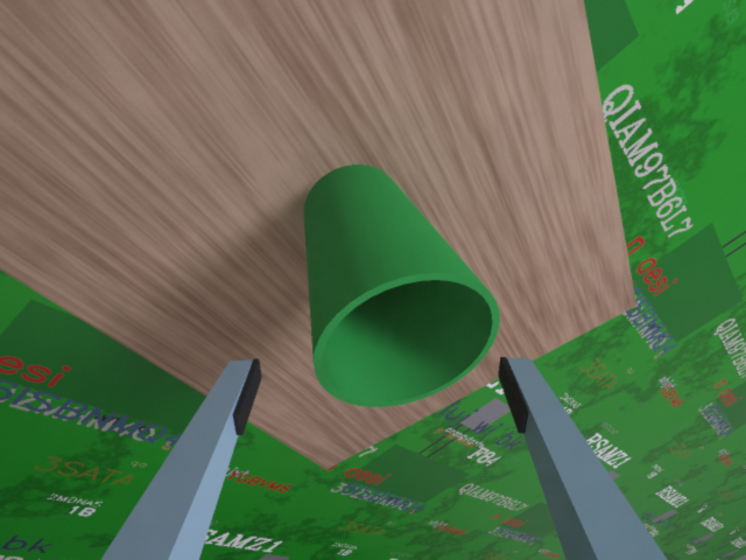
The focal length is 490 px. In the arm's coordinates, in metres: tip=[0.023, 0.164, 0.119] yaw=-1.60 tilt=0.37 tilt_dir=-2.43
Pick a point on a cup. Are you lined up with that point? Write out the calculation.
Cup: at (399, 322)
Going straight down, the gripper lands at: (356, 300)
Offset right in the picture ≈ 0.026 m
Offset up in the picture ≈ -0.055 m
Picture right, in the arm's axes = (cos(yaw), sin(yaw)) = (cos(-1.60), sin(-1.60)) = (-0.029, -1.000)
Picture up, in the arm's axes = (-sin(yaw), cos(yaw)) = (1.000, -0.029)
Move = offset right × picture right + offset up × picture up = 0.026 × (-0.029, -1.000) + (-0.055) × (1.000, -0.029) = (-0.056, -0.024) m
New position = tip + move = (0.023, 0.164) + (-0.056, -0.024) = (-0.033, 0.140) m
Distance to move = √((-0.056)² + (-0.024)²) = 0.061 m
Lined up (within 0.02 m)? 0.061 ≥ 0.02, so no
